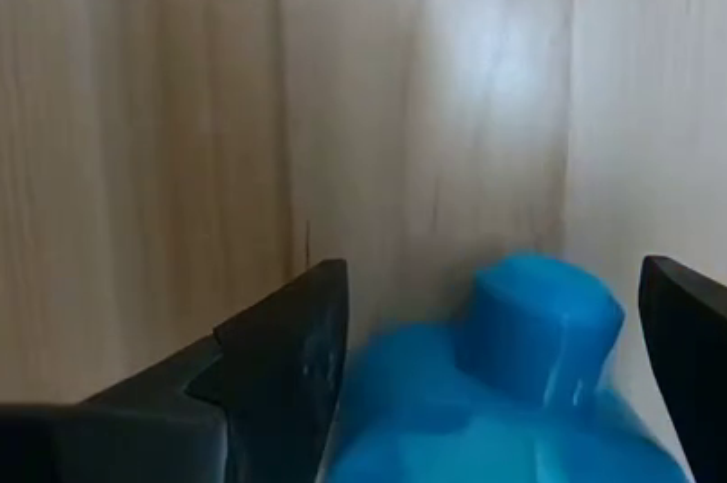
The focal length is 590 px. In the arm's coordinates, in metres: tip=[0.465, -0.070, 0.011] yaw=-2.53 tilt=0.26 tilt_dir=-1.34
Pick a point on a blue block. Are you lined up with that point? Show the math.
Blue block: pixel (507, 373)
Spot straight below the gripper: (491, 287)
Gap right in the image ≈ 0.000 m
Gap up in the image ≈ -0.012 m
Image right, in the arm's axes = (cos(yaw), sin(yaw)) = (cos(-2.53), sin(-2.53)) = (-0.819, -0.574)
Image up, in the arm's axes = (-sin(yaw), cos(yaw)) = (0.574, -0.819)
Move = gap right × image right + gap up × image up = 0.000 × (-0.819, -0.574) + (-0.012) × (0.574, -0.819) = (-0.007, 0.010) m
Goal = tip + move = (0.465, -0.070) + (-0.007, 0.010) = (0.458, -0.060) m
Length of the move = √((-0.007)² + 0.010²) = 0.012 m
Lined up (within 0.02 m)? 0.012 < 0.02, so yes
